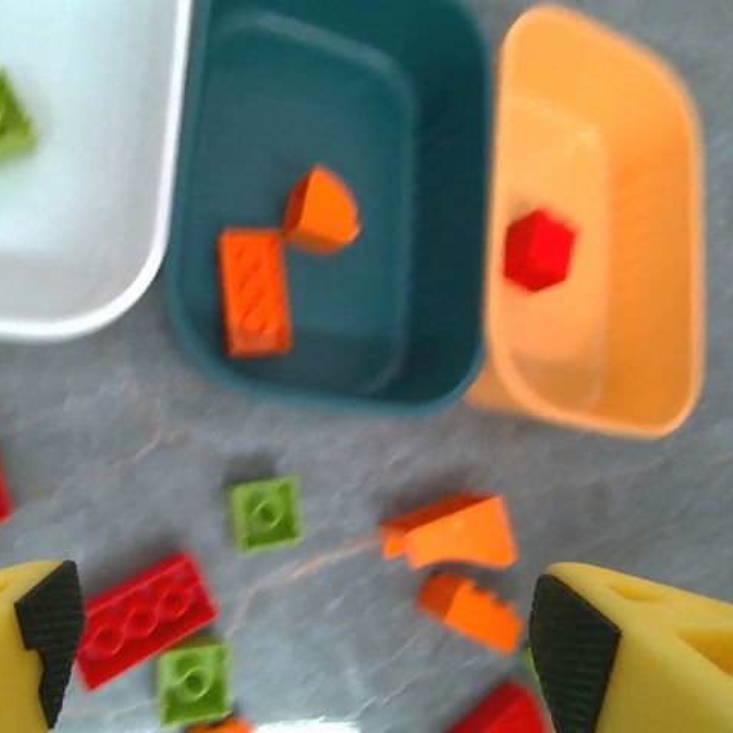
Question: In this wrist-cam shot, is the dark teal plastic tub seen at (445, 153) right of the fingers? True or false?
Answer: true

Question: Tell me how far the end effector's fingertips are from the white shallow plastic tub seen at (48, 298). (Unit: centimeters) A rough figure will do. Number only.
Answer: 24

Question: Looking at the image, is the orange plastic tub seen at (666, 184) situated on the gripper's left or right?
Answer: right

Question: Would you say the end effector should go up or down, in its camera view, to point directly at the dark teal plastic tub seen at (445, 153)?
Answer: up

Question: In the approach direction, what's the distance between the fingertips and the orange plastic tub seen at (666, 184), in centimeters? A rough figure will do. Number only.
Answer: 35

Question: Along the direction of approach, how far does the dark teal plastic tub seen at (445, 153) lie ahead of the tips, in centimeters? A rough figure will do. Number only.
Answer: 31

